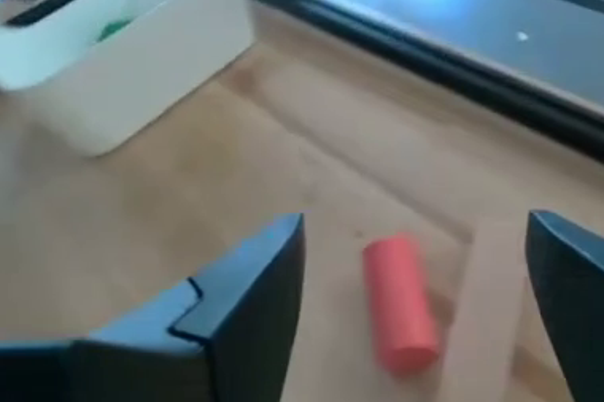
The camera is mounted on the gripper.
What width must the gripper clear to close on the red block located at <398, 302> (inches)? 1.2
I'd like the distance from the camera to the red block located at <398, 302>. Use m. 0.256
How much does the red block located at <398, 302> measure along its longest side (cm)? 7.0
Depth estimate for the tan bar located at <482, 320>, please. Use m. 0.273
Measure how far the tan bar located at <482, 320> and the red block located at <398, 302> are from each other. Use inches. 2.0
